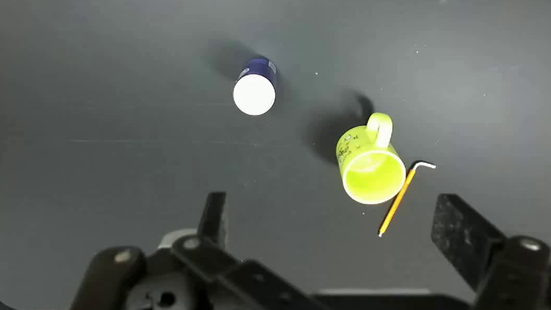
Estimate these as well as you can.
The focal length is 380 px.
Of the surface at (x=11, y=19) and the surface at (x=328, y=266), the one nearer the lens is the surface at (x=11, y=19).
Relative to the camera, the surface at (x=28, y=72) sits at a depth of 586 mm.
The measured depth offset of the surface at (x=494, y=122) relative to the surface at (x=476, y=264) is 477 mm.
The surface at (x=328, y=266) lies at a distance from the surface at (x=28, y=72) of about 615 mm.
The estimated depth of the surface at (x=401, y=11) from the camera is 541 mm.
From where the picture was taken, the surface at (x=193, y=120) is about 617 mm away.
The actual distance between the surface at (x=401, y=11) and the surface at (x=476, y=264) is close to 484 mm.
